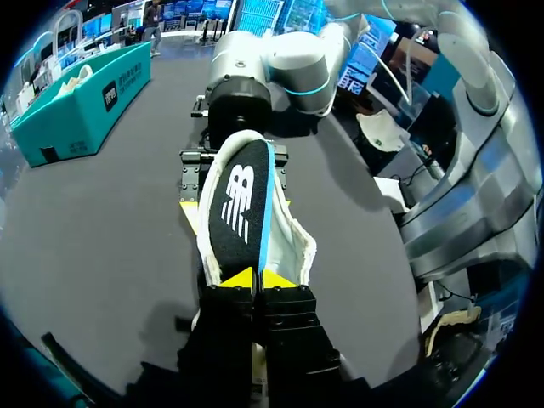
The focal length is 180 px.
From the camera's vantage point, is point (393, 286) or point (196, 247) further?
point (393, 286)

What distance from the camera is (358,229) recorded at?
0.28 m

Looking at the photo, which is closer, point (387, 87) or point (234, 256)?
point (234, 256)

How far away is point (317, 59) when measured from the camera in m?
0.21

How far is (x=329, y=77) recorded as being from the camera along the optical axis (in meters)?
0.27

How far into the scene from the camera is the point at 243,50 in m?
0.21

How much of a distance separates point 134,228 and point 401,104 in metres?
2.45

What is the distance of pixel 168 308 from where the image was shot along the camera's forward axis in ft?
0.50

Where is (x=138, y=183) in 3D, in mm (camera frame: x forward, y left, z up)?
(220, 190, 30)

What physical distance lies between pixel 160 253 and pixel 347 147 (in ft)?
1.52

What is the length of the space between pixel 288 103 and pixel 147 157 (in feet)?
1.35

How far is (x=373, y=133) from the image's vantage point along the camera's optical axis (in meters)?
1.54

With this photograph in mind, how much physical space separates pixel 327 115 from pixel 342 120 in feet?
7.69

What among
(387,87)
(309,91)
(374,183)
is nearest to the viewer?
(309,91)

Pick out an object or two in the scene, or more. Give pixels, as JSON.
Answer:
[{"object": "insole", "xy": [238, 204]}]

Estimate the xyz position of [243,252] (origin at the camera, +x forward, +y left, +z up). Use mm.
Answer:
(118, 15, -33)

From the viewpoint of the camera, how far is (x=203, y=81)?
0.44 meters

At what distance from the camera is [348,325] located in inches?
7.44
